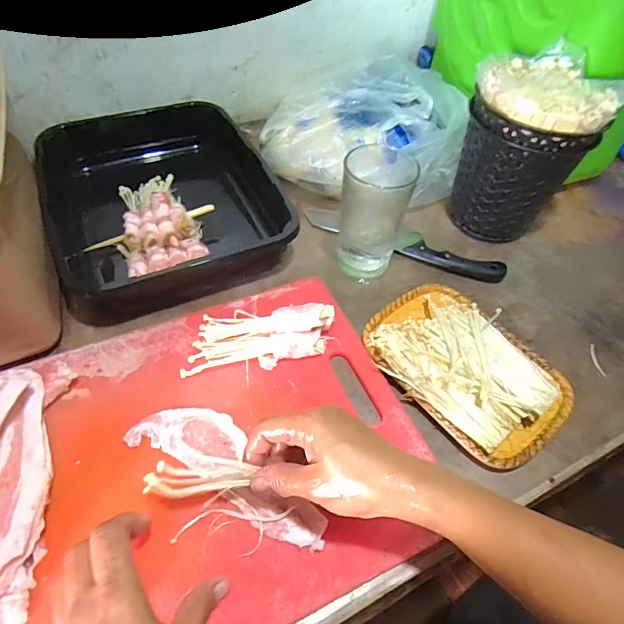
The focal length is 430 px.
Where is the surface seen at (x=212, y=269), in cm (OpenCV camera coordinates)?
(-10.5, -4.4, 45.6)

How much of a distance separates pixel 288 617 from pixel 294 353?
7.81 inches

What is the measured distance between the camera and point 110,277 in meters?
0.46

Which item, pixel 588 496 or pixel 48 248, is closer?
pixel 48 248

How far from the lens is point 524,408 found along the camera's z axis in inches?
14.50

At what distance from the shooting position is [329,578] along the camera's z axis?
0.985 ft

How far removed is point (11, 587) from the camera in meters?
0.28

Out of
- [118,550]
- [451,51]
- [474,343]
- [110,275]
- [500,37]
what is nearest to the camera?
[118,550]

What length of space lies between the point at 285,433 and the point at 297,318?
0.13 meters

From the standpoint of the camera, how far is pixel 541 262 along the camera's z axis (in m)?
0.52

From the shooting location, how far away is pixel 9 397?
319 mm

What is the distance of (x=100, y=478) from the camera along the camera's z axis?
0.33 meters

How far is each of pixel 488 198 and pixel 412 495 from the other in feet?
1.17

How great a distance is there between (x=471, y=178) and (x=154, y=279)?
36.0 cm

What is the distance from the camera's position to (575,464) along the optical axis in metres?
0.37

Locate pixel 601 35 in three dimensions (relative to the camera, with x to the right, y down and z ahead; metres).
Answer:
(0.289, -0.276, 0.432)

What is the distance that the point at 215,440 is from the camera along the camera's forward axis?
356mm

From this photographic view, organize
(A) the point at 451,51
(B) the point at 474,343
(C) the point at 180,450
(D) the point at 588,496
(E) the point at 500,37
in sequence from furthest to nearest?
(D) the point at 588,496
(A) the point at 451,51
(E) the point at 500,37
(B) the point at 474,343
(C) the point at 180,450

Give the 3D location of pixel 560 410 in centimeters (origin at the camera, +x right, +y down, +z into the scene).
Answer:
(22.2, 8.8, 38.6)

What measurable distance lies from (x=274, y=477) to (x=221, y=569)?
0.245 ft

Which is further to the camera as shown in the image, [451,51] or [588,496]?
[588,496]

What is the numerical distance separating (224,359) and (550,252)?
1.343 ft

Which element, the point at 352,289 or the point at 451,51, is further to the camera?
the point at 451,51
